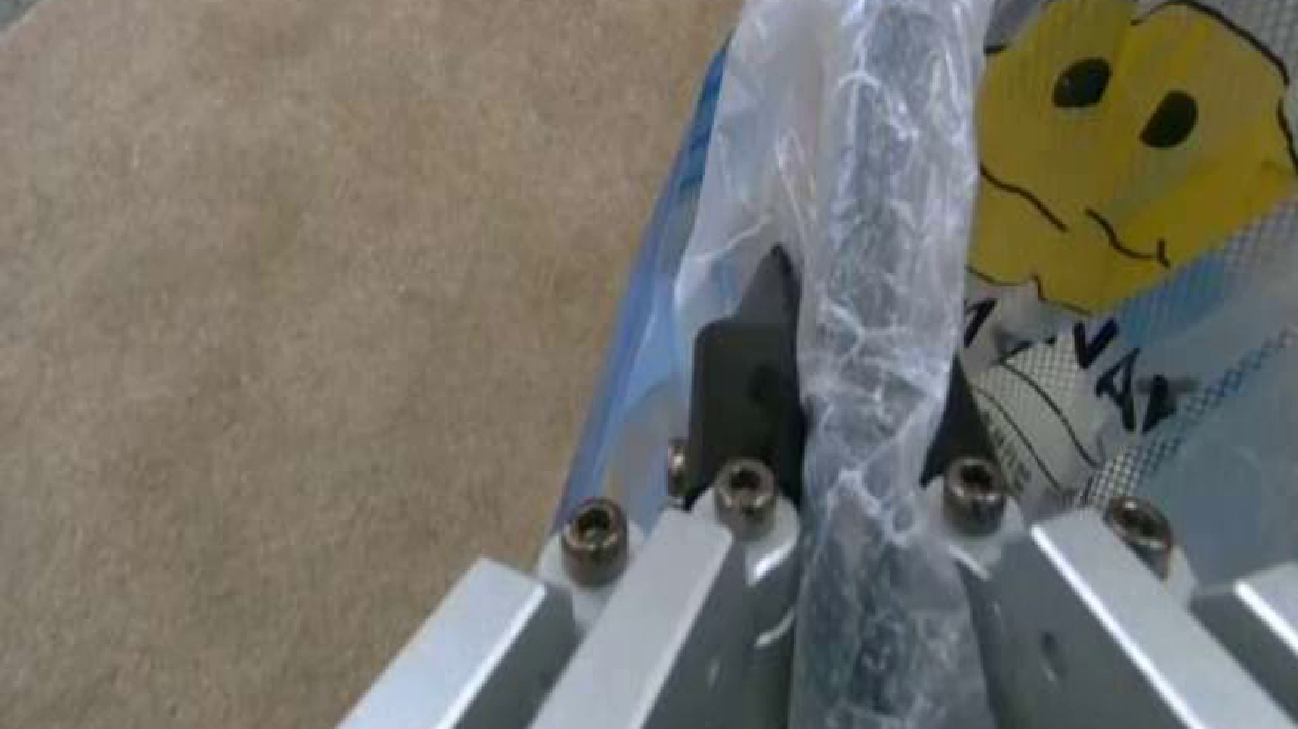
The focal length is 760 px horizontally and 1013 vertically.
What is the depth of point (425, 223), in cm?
54.8
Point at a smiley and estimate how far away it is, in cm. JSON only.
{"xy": [1136, 142], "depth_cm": 19.3}
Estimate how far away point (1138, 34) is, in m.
0.175
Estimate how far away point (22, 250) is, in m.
0.487
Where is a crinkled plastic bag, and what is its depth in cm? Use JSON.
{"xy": [1105, 30], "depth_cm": 17.5}
